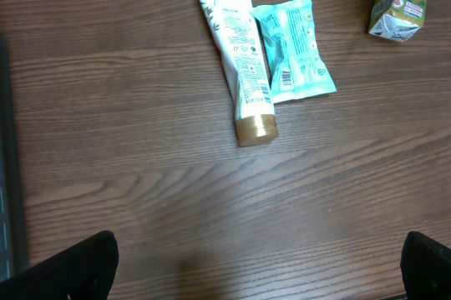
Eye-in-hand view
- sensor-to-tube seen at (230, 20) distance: 32.9 cm
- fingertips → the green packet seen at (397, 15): 35.8 cm
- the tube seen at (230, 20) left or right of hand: Left
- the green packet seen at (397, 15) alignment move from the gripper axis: 17.7 cm to the right, then 7.6 cm up
